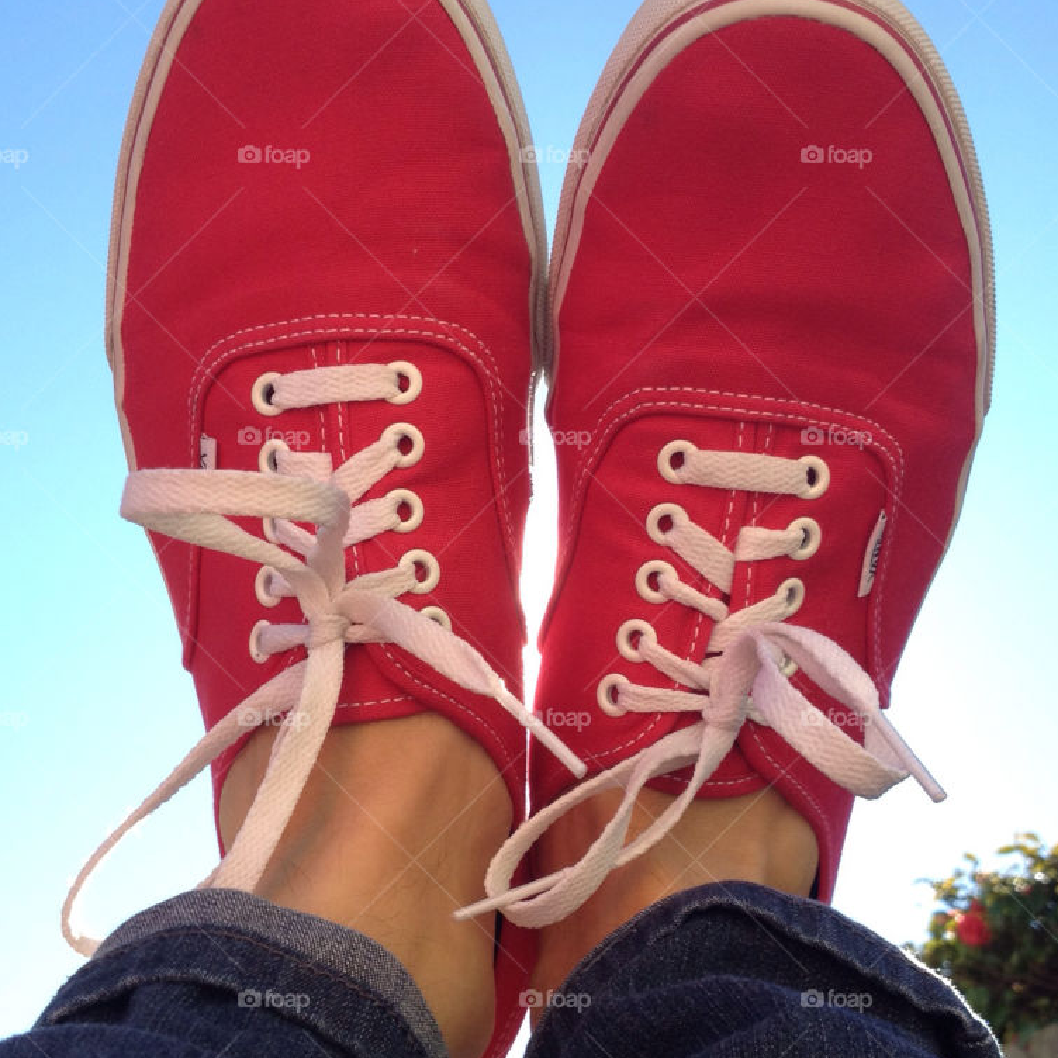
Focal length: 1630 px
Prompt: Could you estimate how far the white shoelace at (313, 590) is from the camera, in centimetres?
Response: Approximately 33.5 cm.

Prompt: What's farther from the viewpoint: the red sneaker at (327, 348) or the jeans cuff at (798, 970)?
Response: The red sneaker is further.

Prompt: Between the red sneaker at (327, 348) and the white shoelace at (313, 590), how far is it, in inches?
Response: Around 2.8 in, point to point.

